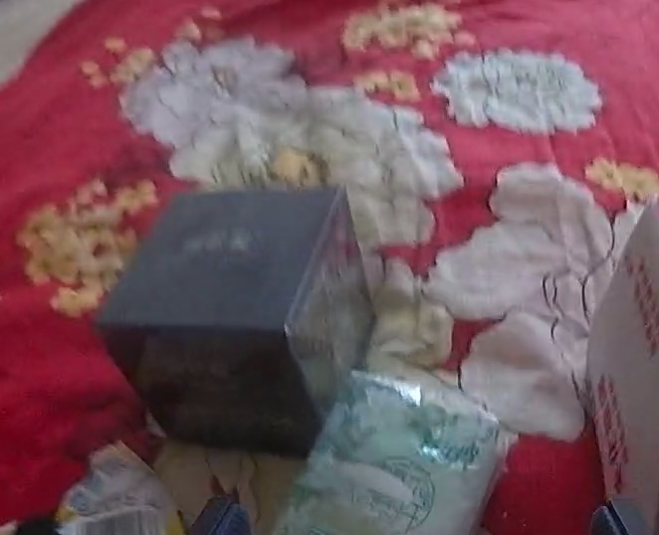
camera range to pixel column 282, row 248: 8.0 inches
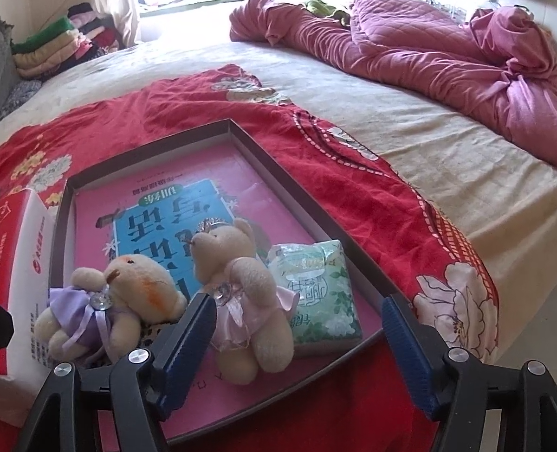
camera range to pixel column 354, row 89: 20.3 inches
